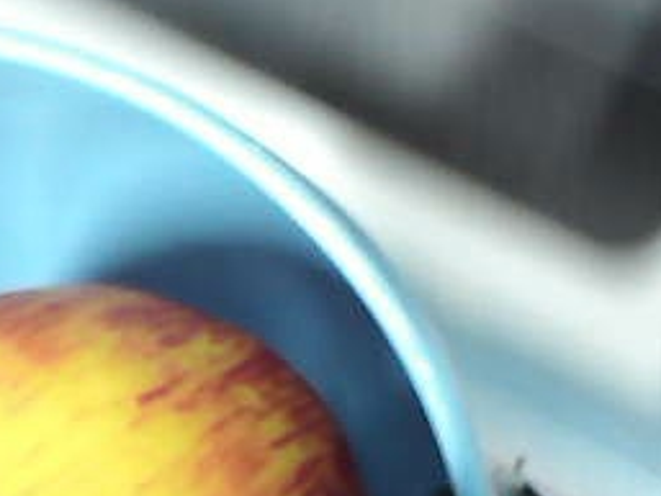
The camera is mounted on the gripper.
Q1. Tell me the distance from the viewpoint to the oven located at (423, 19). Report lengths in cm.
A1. 30.4 cm

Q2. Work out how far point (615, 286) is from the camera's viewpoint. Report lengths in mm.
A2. 281 mm

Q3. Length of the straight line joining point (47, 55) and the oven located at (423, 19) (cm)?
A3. 19.6 cm

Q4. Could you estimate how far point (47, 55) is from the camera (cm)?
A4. 11.9 cm

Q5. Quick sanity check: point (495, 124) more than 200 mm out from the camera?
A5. yes

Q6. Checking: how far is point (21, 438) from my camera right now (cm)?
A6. 12.6 cm

